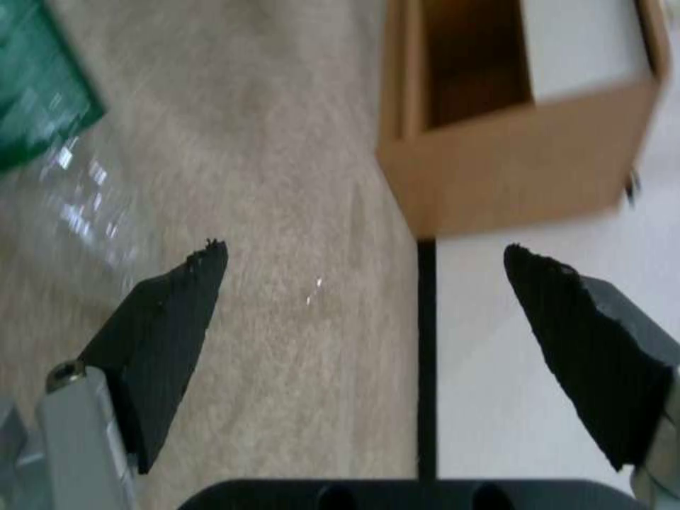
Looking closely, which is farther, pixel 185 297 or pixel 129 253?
pixel 129 253

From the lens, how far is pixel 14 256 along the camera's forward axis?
179 mm

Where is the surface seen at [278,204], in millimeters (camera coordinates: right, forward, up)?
(-71, 392, 44)

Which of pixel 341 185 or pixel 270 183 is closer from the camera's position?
pixel 270 183

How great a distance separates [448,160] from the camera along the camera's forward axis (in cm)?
68.7

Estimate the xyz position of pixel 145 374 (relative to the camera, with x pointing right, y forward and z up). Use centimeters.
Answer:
(-4.3, 7.7, -2.0)

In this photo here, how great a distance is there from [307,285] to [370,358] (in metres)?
0.18

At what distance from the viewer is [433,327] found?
825 millimetres

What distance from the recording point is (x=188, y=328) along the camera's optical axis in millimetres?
96

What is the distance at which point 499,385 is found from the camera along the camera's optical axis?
737 millimetres

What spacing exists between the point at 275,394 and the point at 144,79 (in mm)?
234

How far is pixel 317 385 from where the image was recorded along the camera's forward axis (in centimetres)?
40.8

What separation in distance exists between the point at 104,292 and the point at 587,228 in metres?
0.85

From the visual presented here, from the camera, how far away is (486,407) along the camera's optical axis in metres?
0.74

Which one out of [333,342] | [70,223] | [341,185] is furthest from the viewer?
[341,185]

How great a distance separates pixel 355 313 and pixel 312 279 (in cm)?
11.9

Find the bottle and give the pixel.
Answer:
(43, 105)

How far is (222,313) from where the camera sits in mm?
297
